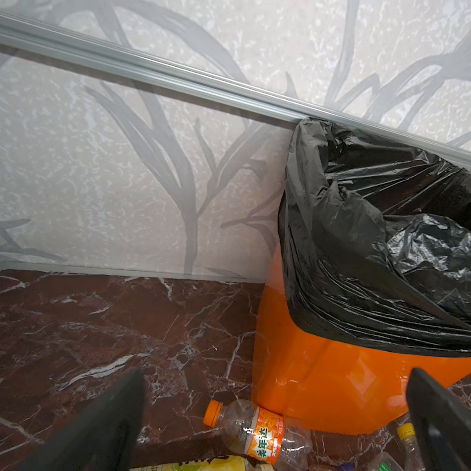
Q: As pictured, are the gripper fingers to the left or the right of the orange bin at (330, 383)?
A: left
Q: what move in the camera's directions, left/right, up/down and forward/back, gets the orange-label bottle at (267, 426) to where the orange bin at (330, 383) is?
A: right 8.2 cm; up 7.3 cm; back 3.2 cm
